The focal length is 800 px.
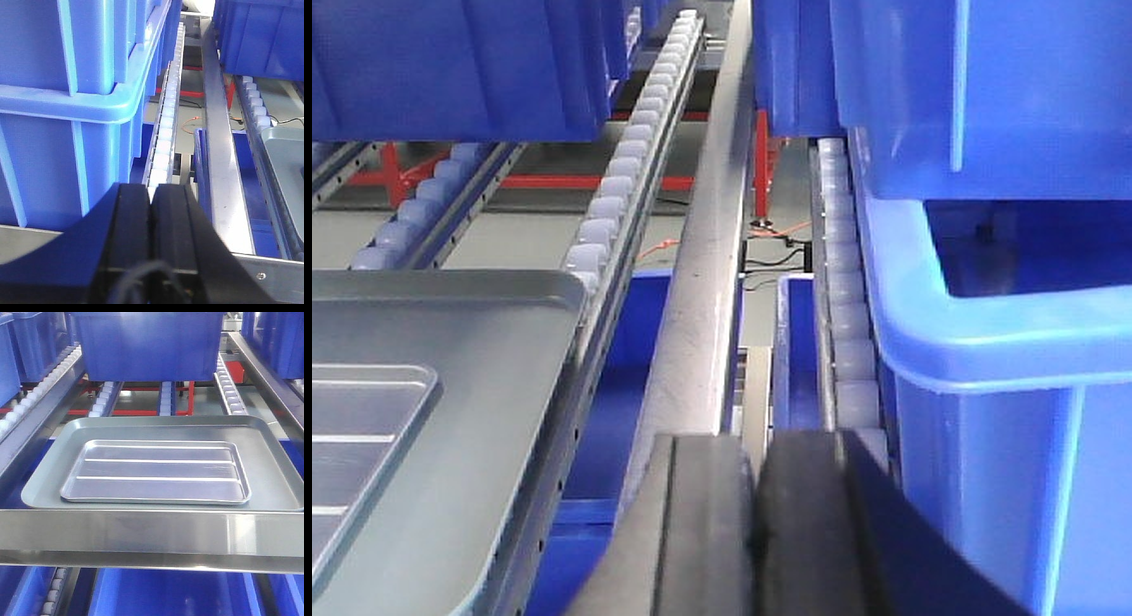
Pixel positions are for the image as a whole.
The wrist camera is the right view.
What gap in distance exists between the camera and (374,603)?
0.311 meters

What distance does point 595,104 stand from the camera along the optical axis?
0.692 metres

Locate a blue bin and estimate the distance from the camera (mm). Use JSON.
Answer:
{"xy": [1072, 443], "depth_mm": 210}

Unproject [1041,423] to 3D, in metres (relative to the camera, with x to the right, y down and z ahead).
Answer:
(0.083, 0.030, 0.209)

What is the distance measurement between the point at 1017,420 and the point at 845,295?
28.5cm

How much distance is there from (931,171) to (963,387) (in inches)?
2.94

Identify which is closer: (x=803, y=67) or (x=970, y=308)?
(x=970, y=308)

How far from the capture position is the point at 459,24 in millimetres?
636

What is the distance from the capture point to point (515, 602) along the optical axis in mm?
343

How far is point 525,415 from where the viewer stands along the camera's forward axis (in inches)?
15.66

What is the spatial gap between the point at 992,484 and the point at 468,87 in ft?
1.894

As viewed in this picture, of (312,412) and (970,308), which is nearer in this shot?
(970,308)

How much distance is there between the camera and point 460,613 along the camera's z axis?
296 mm

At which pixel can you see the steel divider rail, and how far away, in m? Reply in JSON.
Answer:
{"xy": [707, 264], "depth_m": 0.476}

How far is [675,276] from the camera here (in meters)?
0.463

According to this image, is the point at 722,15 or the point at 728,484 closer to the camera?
the point at 728,484

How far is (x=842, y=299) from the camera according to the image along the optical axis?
0.487m

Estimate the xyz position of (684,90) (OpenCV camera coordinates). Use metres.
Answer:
(-0.042, -0.243, 0.885)

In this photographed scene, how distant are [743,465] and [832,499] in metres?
0.012
